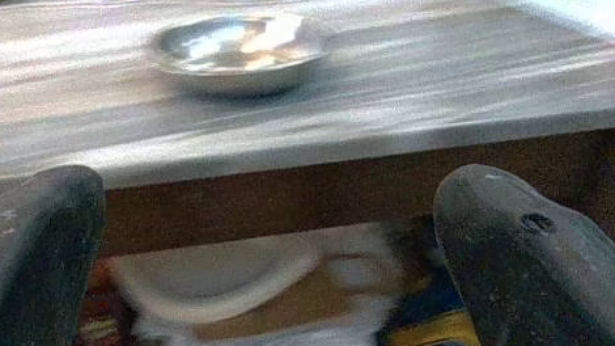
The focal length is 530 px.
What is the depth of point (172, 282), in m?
0.82
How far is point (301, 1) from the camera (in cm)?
61.2
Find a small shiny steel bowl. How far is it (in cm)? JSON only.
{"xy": [241, 57], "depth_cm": 42.0}
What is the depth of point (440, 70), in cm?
40.8
